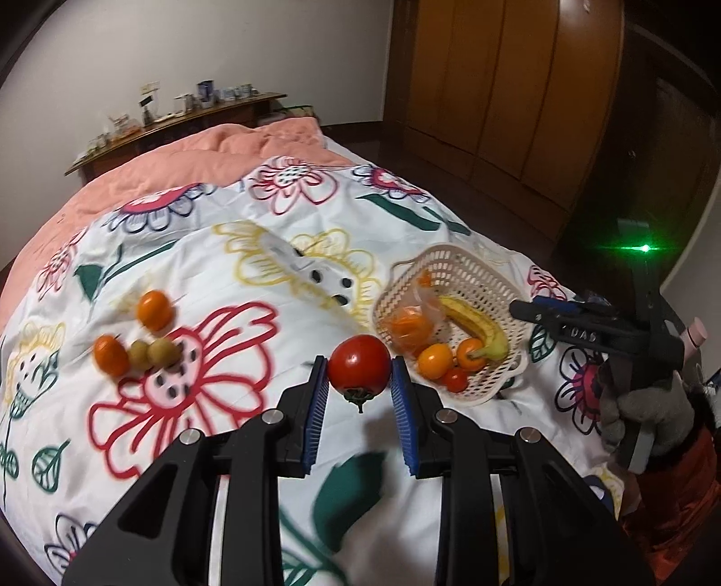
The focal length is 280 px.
Report the depth value at the point at (119, 317).
0.2m

Report the depth value at the point at (503, 153).
1.5m

Report the depth value at the point at (372, 100).
2.8m

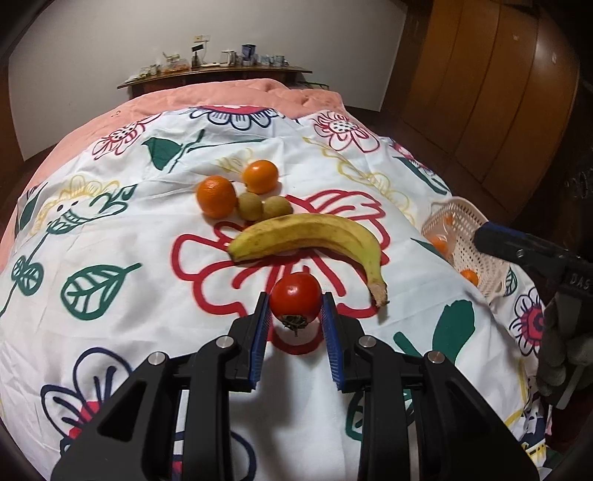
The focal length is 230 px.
Report the depth value at the point at (403, 78).
2.3m

Report the depth value at the point at (350, 82).
2.5m

Report the depth value at the point at (344, 56).
2.2m

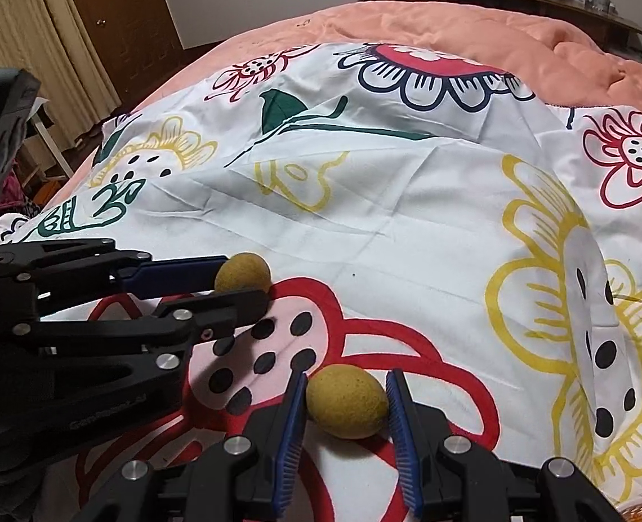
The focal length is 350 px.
Report the depth value at the point at (377, 122).
0.3m

Report the depth value at the point at (575, 34).
0.6m

Report the depth value at the point at (204, 224).
0.2m

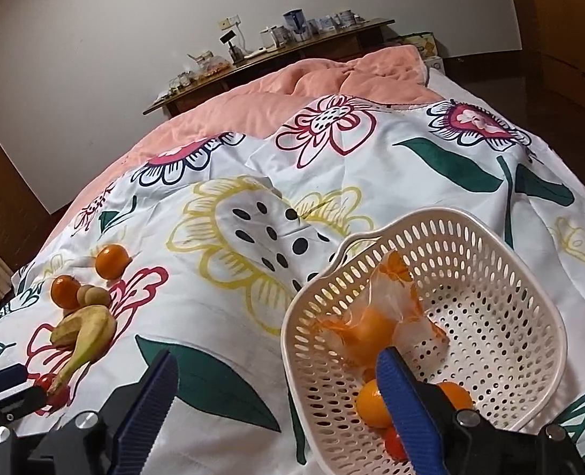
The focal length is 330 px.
Report the depth value at the point at (278, 270).
0.3m

Report the depth value at the point at (443, 219).
0.2m

Report the depth value at the point at (120, 29).
2.2m

